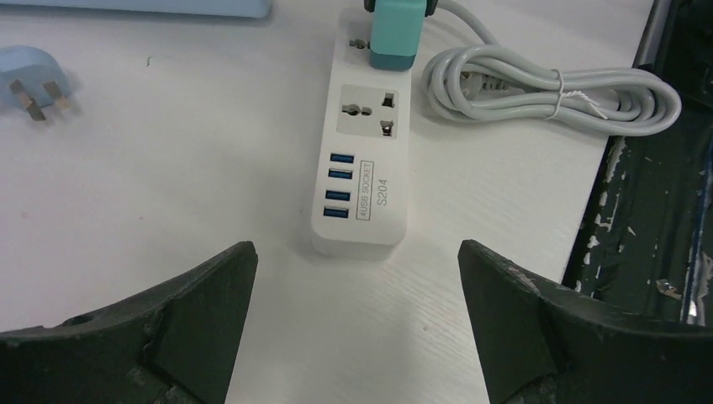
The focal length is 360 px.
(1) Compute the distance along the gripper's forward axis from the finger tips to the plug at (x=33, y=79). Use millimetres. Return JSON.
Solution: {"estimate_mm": 111}
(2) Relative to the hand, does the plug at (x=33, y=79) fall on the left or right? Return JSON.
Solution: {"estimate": "left"}
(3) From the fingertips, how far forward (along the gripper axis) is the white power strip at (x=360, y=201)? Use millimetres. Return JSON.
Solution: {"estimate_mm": 39}
